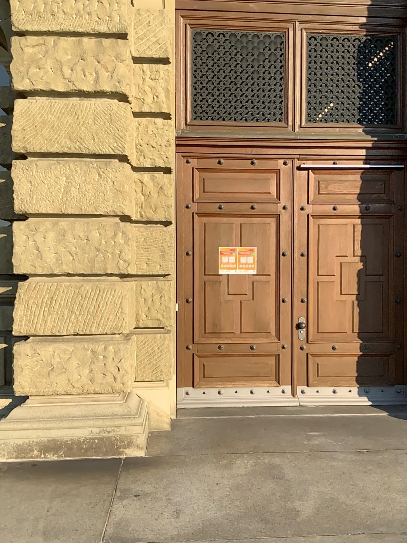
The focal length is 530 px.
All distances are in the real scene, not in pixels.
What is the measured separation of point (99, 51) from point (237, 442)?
3.57 m

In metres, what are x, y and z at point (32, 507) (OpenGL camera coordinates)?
(-1.10, -1.51, -3.41)

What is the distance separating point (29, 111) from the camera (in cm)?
449

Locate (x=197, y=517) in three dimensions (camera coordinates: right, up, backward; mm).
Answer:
(-36, -1495, -3212)

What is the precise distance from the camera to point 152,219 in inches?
195

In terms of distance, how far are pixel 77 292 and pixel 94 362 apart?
0.62 metres

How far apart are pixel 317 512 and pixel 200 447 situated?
1.46 m

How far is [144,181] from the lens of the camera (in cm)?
495

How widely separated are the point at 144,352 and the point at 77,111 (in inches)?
84.5

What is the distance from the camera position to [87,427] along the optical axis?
419 centimetres

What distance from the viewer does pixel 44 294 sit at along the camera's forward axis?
4462 mm

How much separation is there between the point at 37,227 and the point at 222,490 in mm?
2542

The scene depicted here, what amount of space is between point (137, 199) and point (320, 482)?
279cm

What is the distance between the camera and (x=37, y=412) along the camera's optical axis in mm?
4350

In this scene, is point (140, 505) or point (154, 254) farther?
point (154, 254)

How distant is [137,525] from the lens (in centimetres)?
314

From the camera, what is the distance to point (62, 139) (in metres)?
4.49

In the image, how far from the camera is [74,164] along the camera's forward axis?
4.49m

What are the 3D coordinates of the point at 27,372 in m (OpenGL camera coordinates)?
(-1.48, -0.85, -4.49)
